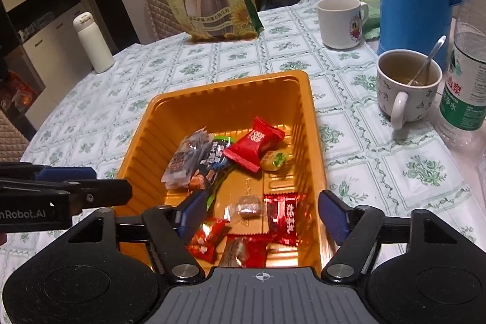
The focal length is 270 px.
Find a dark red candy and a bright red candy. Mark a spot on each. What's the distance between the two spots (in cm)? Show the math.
Dark red candy: at (282, 218), depth ≈ 23.8 cm
Bright red candy: at (254, 144), depth ≈ 29.8 cm
Offset across the image ≈ 7.2 cm
Depth offset = 29.8 − 23.8 = 6.0 cm
Straight-line distance = √(offset across the image² + depth offset²) = √(7.2² + 6.0²) = 9.4 cm
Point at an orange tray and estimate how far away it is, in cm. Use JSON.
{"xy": [309, 113], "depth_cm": 26.2}
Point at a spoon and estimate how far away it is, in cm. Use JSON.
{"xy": [436, 47], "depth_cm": 27.9}
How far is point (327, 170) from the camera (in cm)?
28.6
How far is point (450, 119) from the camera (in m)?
0.246
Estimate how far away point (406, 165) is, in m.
0.260
